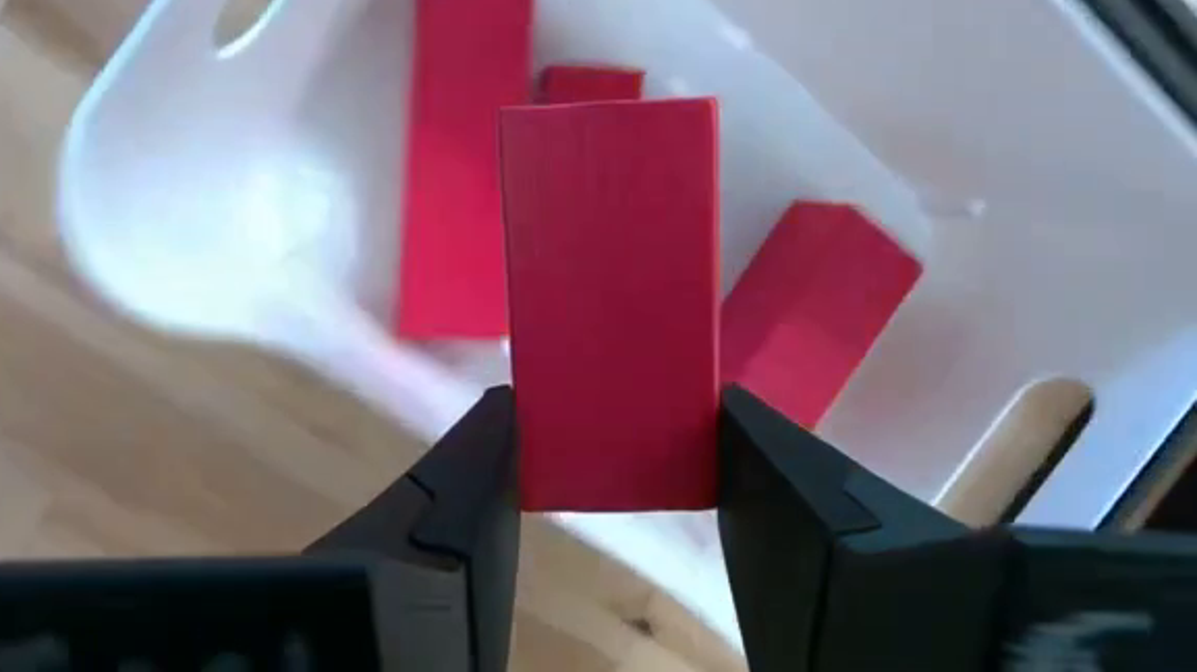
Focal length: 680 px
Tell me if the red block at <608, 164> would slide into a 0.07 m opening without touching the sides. yep
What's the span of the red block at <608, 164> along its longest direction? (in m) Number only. 0.057
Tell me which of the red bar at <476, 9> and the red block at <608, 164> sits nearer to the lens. red block
